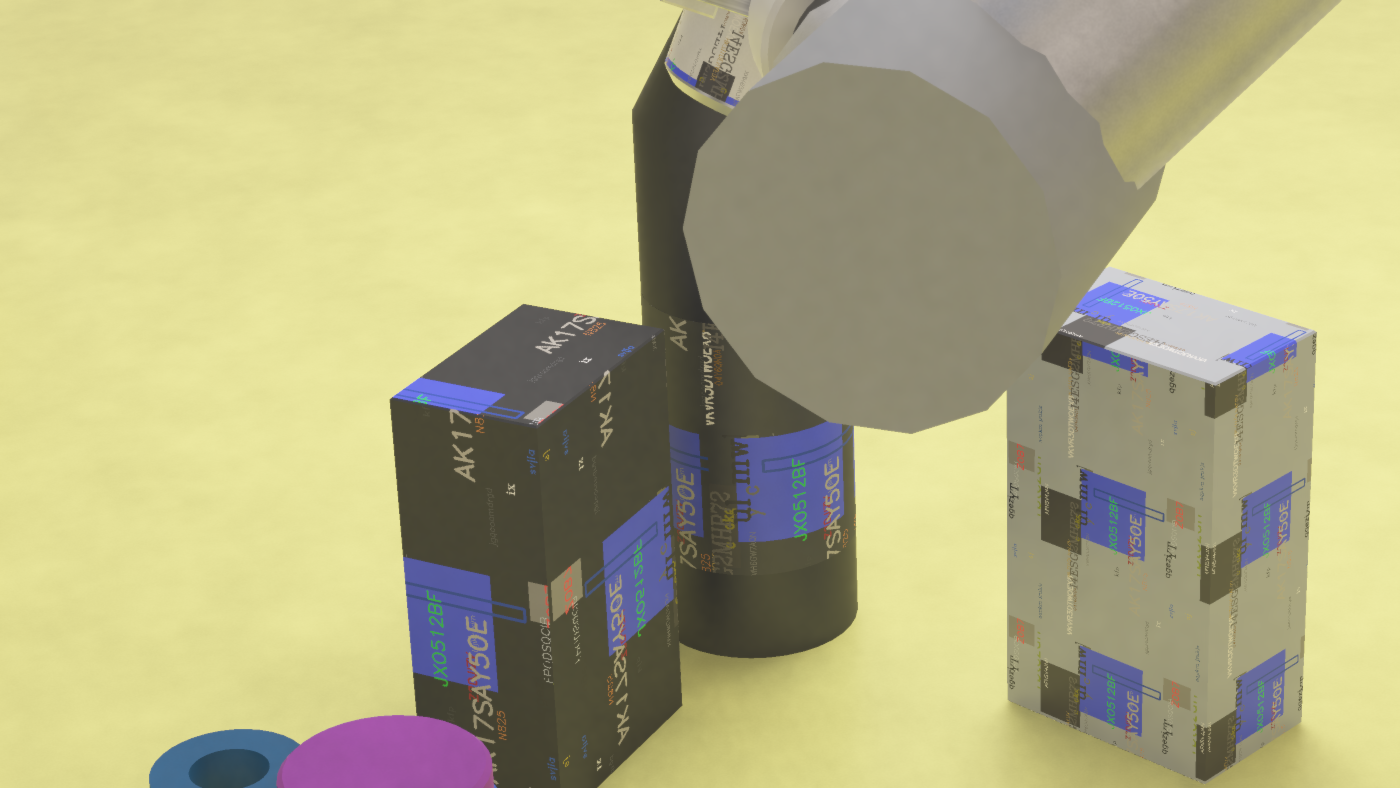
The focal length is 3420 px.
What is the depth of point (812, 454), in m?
1.424
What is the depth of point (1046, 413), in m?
1.343
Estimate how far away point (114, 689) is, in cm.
145.3
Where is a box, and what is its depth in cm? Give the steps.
Position in the image: (1162, 524)
Edge pixels: (1146, 759), (1165, 284)
Span in the image = √((1165 - 1146)² + (759 - 284)²) = 475 px
Actual span ≈ 19.0 cm
Depth = focal length · actual span / span in the image = 3420 · 19.0 / 475 = 136.8 cm
